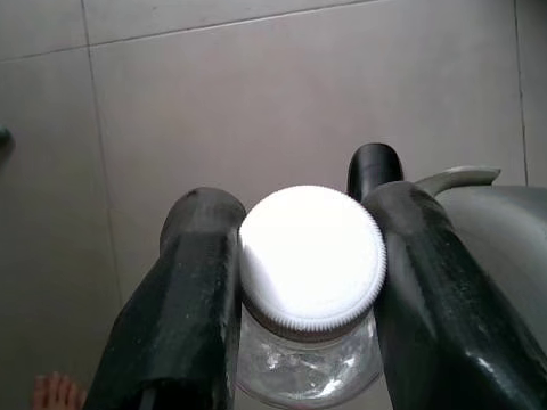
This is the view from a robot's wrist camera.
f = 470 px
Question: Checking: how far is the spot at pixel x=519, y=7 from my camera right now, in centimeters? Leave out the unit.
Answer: 57.3

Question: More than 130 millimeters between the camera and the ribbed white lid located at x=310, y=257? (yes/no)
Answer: no

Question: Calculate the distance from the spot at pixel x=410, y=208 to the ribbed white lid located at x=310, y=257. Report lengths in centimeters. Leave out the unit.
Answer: 2.1

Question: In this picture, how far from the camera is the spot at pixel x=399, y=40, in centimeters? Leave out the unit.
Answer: 59.6

